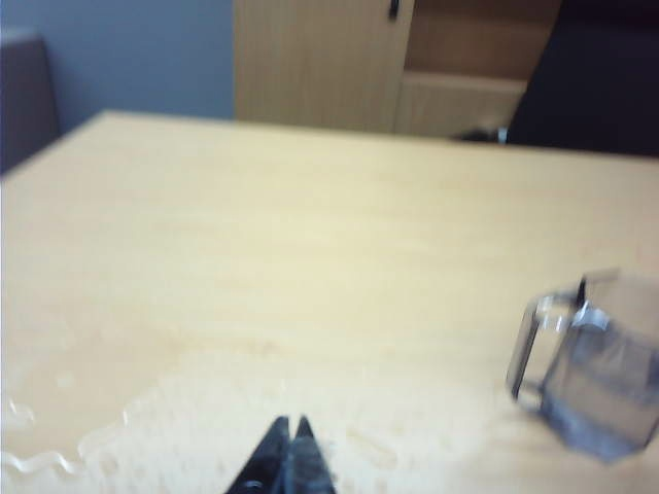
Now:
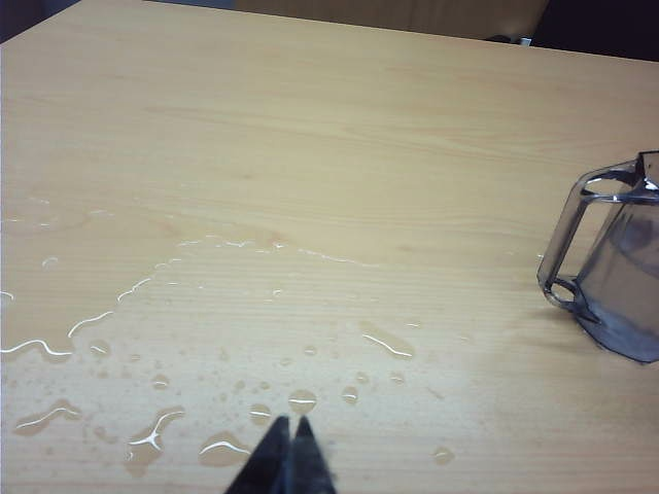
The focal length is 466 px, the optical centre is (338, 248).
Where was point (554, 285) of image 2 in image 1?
[521, 390]
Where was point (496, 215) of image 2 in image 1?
[472, 317]
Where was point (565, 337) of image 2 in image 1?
[535, 437]
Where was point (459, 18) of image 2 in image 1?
[441, 120]
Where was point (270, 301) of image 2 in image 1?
[263, 411]
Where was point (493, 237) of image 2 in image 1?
[469, 339]
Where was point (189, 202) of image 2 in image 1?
[192, 315]
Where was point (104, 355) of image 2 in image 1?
[112, 470]
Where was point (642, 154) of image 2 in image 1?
[585, 277]
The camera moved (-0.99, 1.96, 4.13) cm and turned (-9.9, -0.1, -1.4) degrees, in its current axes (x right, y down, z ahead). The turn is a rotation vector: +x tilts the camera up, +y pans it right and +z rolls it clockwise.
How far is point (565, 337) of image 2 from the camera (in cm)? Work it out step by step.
In image 1: (535, 437)
Lens distortion: small
Corrected for the turn = (535, 437) rotated by (9.9, 0.1, 1.4) degrees = (522, 353)
Shift in x = 522 - 565 = -43 px
Pixels from centre = 522 - 338 = 184 px
Depth = (focal length × move right - pixels from centre × move ahead) / shift = (466 × (-0.99) - 184 × 4.13) / (-43) = (-461.34 - 759.92) / (-43) = -1221.26 / (-43) = 28.4 cm
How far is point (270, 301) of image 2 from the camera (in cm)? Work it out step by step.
In image 1: (263, 411)
Lens distortion: small
Corrected for the turn = (263, 411) rotated by (9.9, 0.1, 1.4) degrees = (264, 323)
Shift in y = 323 - 301 = 22 px
Pixels from centre = 323 - 248 = 75 px
Depth = (focal length × move down - pixels from centre × move ahead) / shift = (466 × 1.96 - 75 × 4.13) / 22 = (913.36 - 309.75) / 22 = 603.61 / 22 = 27.4 cm
